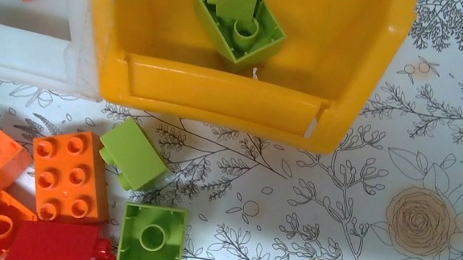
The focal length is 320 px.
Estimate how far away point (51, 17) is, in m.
0.192
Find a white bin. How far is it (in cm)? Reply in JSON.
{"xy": [3, 32], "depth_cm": 14.8}
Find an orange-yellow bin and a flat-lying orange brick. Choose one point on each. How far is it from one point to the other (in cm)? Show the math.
Orange-yellow bin: at (214, 92), depth ≈ 14.7 cm
Flat-lying orange brick: at (68, 179), depth ≈ 15.9 cm
Difference in the image plane ≈ 8.4 cm
Depth difference = 15.9 - 14.7 = 1.2 cm
Straight-line distance = √(difference in the image plane² + depth difference²) = √(8.4² + 1.2²) = 8.5 cm
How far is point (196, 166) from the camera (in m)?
0.183
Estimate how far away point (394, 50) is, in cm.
11.7
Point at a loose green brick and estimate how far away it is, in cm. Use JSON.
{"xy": [152, 237], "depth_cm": 16.3}
